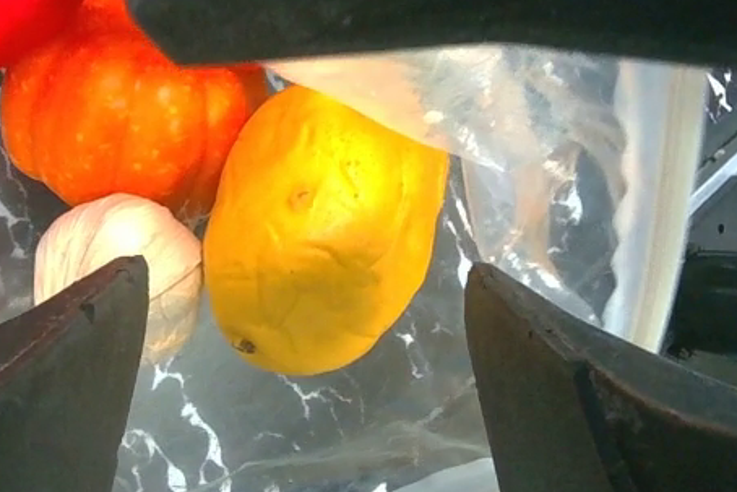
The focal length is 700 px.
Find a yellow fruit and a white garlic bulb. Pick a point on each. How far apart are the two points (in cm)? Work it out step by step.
Yellow fruit: pixel (318, 239), depth ~ 16.8 cm
White garlic bulb: pixel (117, 226), depth ~ 18.2 cm
Offset across the image ~ 5.2 cm
Depth offset = 18.2 - 16.8 = 1.4 cm
Distance = sqrt(offset across the image**2 + depth offset**2) = sqrt(5.2**2 + 1.4**2) = 5.4 cm
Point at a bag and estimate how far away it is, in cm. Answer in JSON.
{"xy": [314, 474], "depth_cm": 30.2}
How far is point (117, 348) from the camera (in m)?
0.128
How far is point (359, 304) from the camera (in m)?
0.176
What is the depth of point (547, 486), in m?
0.098
